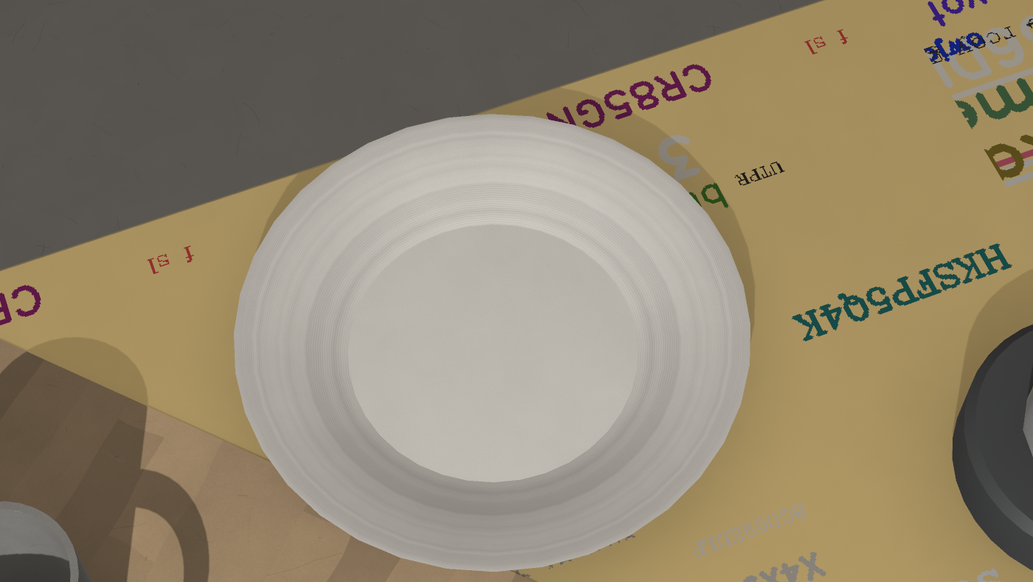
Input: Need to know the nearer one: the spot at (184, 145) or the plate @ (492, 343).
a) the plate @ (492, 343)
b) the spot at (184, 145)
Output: a
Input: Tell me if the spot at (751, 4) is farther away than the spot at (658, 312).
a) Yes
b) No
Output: a
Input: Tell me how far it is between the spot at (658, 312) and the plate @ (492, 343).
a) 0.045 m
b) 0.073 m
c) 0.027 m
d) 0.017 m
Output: b
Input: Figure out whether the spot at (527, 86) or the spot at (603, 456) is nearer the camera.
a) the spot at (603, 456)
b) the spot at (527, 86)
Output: a
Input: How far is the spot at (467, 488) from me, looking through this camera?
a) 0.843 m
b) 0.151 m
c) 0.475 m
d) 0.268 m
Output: a
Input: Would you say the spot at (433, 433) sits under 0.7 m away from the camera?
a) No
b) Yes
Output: a
